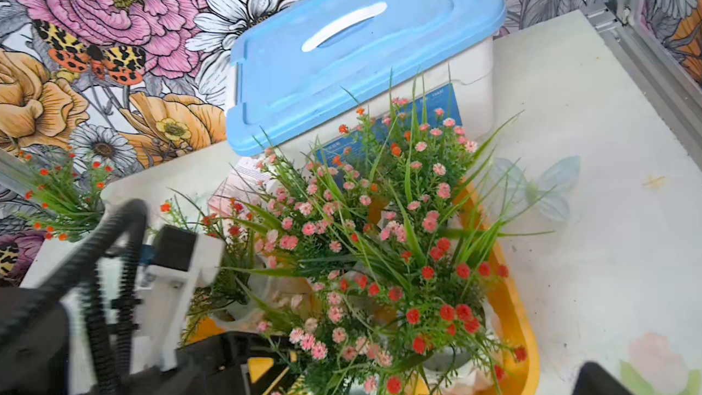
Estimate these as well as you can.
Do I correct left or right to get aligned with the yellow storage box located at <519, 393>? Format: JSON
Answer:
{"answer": "right"}
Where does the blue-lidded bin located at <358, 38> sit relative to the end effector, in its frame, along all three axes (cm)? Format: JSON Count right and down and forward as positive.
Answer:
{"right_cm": -3.3, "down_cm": -3.1, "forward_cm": 35.1}
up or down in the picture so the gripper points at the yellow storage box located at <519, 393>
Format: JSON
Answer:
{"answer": "down"}
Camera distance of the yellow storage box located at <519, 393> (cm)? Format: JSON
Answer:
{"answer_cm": 27.0}
